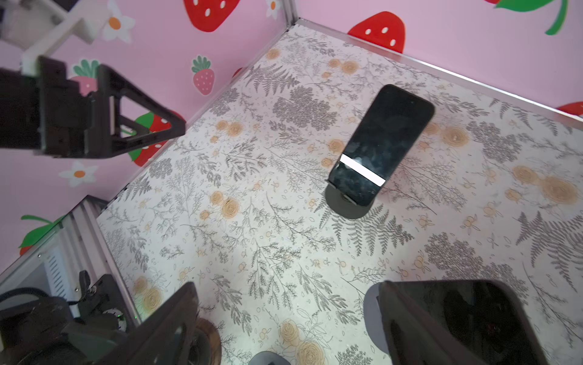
Question: Which side of the jaws is the round-based stand at pixel [341, 208] on in the picture, left or right?
Answer: right

Question: Up or down in the image: which way must the round-based stand at pixel [341, 208] move to reach the phone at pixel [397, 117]?
Answer: up

Question: Judging by the photo, is the phone left of the gripper fingertips or right of them?
Answer: right

